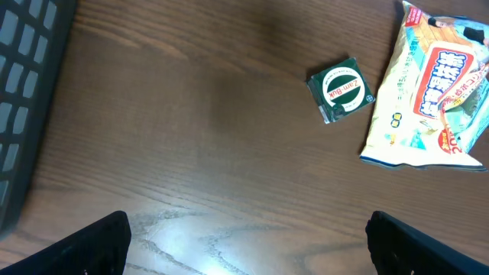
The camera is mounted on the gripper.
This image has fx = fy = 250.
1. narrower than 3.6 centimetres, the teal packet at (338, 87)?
No
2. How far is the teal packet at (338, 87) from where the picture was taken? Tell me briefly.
From the viewpoint of this photo, the teal packet at (338, 87) is 30.4 centimetres away.
